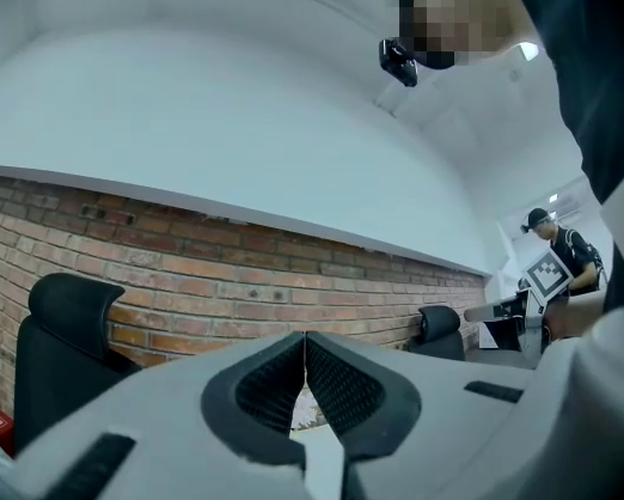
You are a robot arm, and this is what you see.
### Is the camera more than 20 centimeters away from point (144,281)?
yes

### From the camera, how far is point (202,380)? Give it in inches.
2.2 inches

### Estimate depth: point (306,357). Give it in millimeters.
103 millimeters

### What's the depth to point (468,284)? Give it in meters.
1.470 meters

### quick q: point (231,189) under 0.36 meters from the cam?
no

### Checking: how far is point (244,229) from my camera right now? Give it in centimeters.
60.8 centimeters

